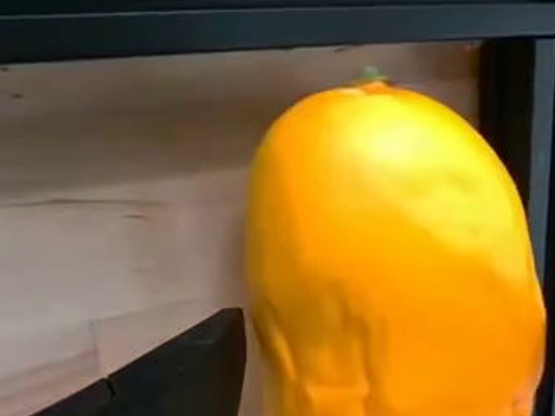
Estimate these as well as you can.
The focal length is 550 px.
viewer distance to the orange-yellow fruit at [388, 302] (inches) = 3.6
direct distance the surface at [265, 142]–the orange-yellow fruit at [388, 302] (inches) = 1.5
proximity winner the surface at [110, 44] vs the surface at [204, 197] = surface at [110, 44]
the surface at [404, 145] depth (from camera) (inches) = 3.7
the surface at [282, 283] distance from viewpoint (inches) = 3.8
